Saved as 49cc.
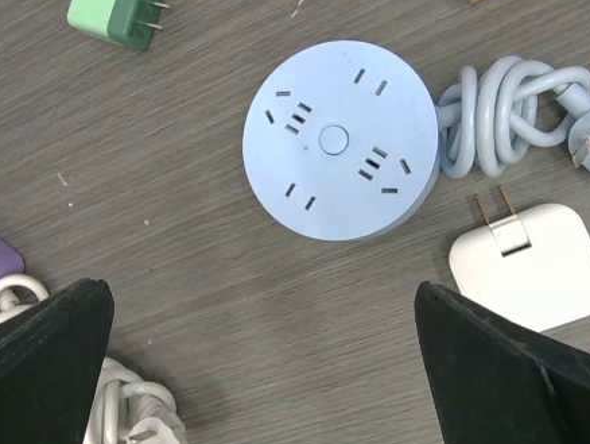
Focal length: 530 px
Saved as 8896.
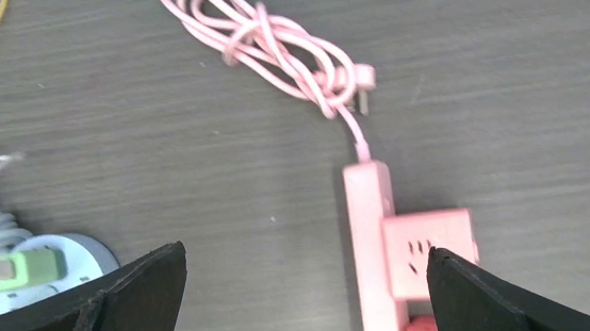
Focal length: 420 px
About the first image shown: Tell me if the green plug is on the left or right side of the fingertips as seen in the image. left
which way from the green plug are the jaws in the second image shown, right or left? right
